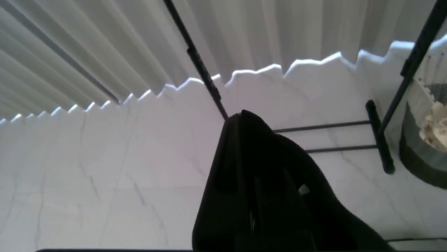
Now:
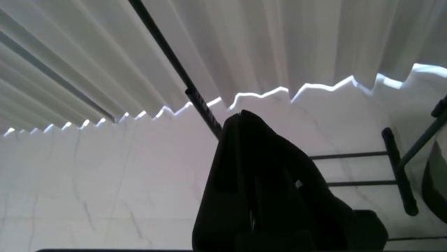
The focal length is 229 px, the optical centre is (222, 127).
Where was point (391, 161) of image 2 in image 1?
[373, 128]
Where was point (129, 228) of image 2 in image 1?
[133, 196]
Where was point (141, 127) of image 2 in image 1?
[145, 106]
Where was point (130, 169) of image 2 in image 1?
[133, 145]
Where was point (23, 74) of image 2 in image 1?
[35, 54]
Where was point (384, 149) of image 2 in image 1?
[367, 119]
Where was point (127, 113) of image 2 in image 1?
[132, 94]
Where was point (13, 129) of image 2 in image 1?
[20, 115]
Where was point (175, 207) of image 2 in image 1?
[176, 176]
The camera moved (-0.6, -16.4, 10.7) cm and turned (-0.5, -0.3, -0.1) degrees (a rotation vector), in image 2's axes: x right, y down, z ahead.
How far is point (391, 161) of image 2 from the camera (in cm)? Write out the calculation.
In image 1: (373, 128)
Lens distortion: small
Corrected for the turn = (373, 128) rotated by (0.5, 0.3, 0.1) degrees = (375, 126)
Shift in y = 126 − 161 = -35 px
Pixels from centre = 126 − 127 = -1 px
Depth = (focal length × move down − pixels from centre × move ahead) / shift = (229 × (-16.4) − (-1) × 10.7) / (-35) = (-3755.6 − (-10.7)) / (-35) = -3744.9 / (-35) = 107.0 cm
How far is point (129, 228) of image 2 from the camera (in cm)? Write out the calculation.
In image 1: (133, 196)
Lens distortion: small
Corrected for the turn = (133, 196) rotated by (0.5, 0.3, 0.1) degrees = (134, 194)
Shift in y = 194 − 228 = -34 px
Pixels from centre = 194 − 127 = 67 px
Depth = (focal length × move down − pixels from centre × move ahead) / shift = (229 × (-16.4) − 67 × 10.7) / (-34) = (-3755.6 − 716.9) / (-34) = -4472.5 / (-34) = 131.5 cm
